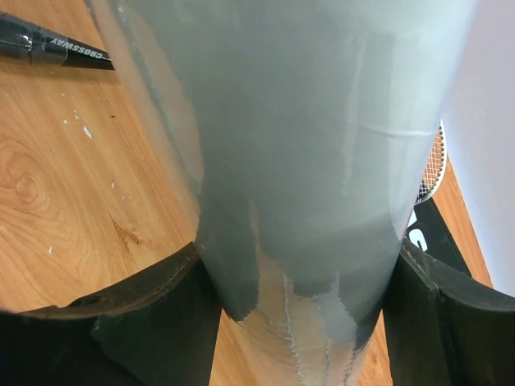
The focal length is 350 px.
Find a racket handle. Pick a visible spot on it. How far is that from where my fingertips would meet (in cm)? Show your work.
Where the fingertips would meet: pixel (287, 236), depth ~ 14.9 cm
Racket handle: pixel (31, 47), depth ~ 19.9 cm
Forward = object depth - fingertip depth = 19.9 - 14.9 = 5.0 cm
Right of the fingertips ~ -14.8 cm
Down from the fingertips ~ -10.1 cm
Total distance = sqrt(forward**2 + right**2 + down**2) = sqrt(5.0**2 + (-14.8)**2 + (-10.1)**2) = 18.6 cm
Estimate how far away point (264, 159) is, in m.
0.062
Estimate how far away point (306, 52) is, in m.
0.050
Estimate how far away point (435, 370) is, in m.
0.078
